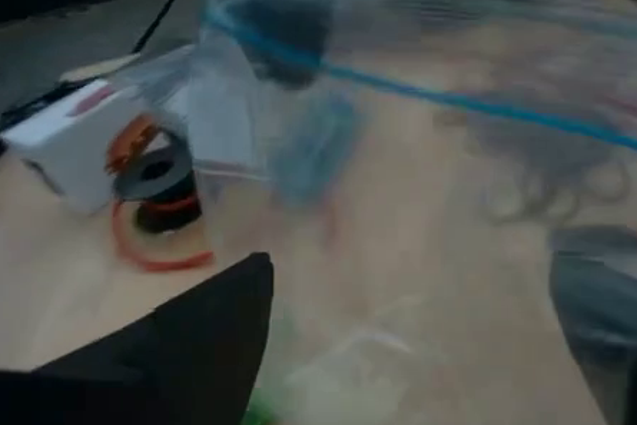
With col = int(2 * x / width), which index would the white box at <57, 142> get, column 0 or column 1?
(A) column 0 (B) column 1
(A) column 0
Which side edge of the image is the white box at <57, 142> not close to, left or right?
(A) right (B) left
(A) right
